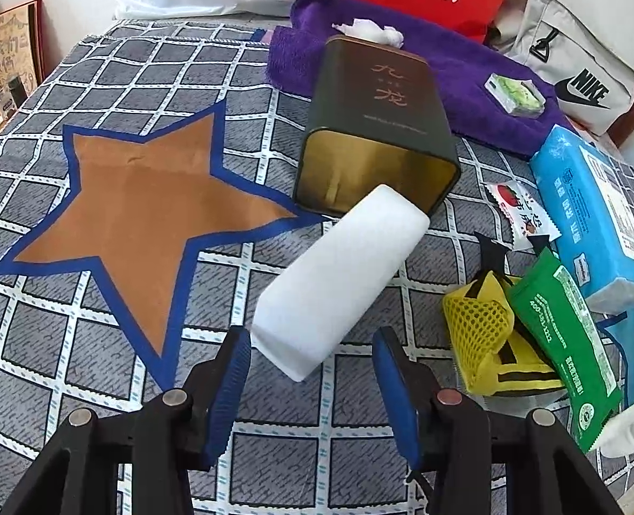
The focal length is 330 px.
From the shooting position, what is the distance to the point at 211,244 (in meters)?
0.164

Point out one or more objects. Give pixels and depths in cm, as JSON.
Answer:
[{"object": "sponge", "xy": [344, 281], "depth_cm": 11.8}]

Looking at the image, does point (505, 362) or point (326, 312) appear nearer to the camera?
point (326, 312)

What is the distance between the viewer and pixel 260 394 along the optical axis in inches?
5.27

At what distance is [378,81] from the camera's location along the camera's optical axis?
0.542ft

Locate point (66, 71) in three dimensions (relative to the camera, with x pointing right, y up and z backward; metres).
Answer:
(-0.239, 0.177, -0.208)

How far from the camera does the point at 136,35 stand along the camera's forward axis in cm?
25.5

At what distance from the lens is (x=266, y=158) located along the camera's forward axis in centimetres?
19.9

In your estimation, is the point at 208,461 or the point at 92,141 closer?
the point at 208,461

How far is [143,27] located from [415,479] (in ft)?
1.494

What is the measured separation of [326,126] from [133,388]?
0.147 meters

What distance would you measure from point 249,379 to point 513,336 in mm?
139

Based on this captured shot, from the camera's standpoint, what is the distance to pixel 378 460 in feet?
0.421

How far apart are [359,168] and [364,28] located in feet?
0.823

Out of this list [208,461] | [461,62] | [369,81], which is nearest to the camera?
[208,461]

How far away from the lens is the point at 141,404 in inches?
4.73

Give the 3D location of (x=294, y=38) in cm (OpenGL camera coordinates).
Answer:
(-1.6, 16.2, -20.4)

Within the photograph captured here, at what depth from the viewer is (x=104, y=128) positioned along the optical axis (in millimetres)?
186
